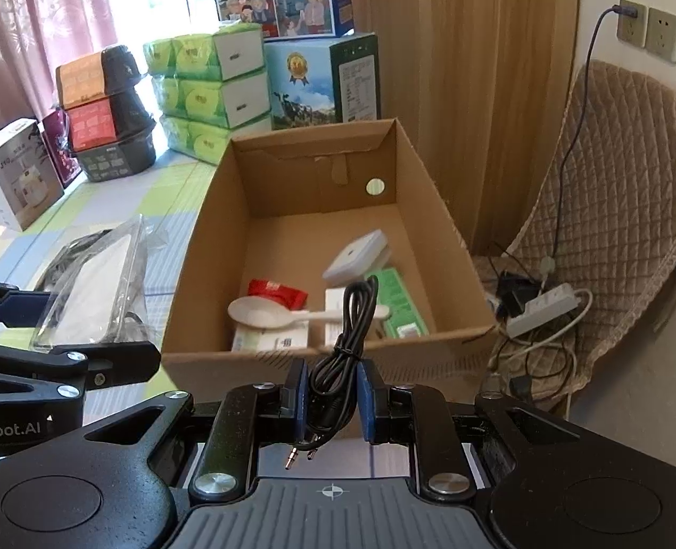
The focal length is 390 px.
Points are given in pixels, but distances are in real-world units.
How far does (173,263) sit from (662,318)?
81.7cm

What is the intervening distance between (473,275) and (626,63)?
26.35 inches

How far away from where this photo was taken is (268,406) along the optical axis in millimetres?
93

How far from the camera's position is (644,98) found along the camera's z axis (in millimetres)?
471

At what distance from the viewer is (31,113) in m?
1.36

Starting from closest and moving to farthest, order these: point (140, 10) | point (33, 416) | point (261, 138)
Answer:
point (33, 416), point (261, 138), point (140, 10)

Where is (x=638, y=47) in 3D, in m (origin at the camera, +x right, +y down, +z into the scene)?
(0.553, -0.414, 0.482)

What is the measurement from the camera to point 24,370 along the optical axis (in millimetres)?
96

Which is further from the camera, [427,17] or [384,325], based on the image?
[427,17]

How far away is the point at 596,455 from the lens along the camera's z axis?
57mm

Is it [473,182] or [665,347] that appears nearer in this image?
[665,347]

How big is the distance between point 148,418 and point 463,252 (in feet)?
0.81

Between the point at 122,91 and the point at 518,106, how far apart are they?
0.82 metres

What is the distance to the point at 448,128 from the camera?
2.665 ft

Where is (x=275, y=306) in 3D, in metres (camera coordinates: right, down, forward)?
(-0.060, 0.031, 0.384)

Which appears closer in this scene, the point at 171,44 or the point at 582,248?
the point at 171,44

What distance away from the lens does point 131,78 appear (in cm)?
60.2

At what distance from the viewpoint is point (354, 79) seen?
0.60 meters

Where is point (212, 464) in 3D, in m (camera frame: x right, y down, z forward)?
(-0.022, 0.033, 0.061)

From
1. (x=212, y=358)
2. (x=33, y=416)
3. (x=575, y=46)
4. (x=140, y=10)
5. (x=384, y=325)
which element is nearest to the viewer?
(x=33, y=416)

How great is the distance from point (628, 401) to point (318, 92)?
86.6 centimetres

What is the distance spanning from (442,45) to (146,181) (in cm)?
64.1

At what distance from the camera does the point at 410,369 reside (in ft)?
0.80
